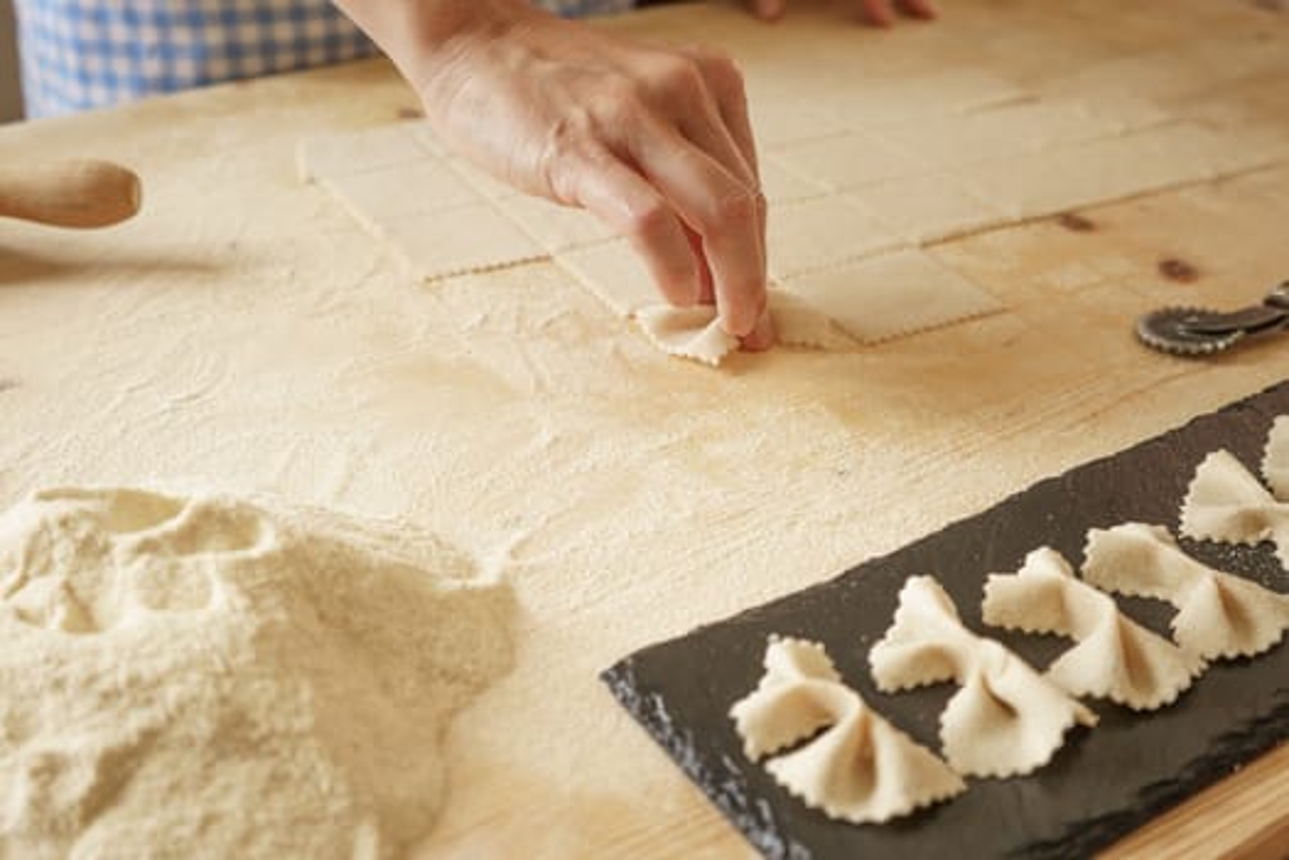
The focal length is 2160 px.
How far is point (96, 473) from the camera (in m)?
0.760
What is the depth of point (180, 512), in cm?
69.0
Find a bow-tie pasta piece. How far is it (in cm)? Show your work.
Position in the image: (845, 743)
Opposite edges: (757, 686), (929, 804)
Apparent span = sqrt((929 - 757)^2 + (804 - 686)^2) = 209 px
Actual span ≈ 6.2 cm
Depth = focal length * actual span / apparent span = 2160 * 6.2 / 209 = 64.1 cm
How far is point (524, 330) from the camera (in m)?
0.855
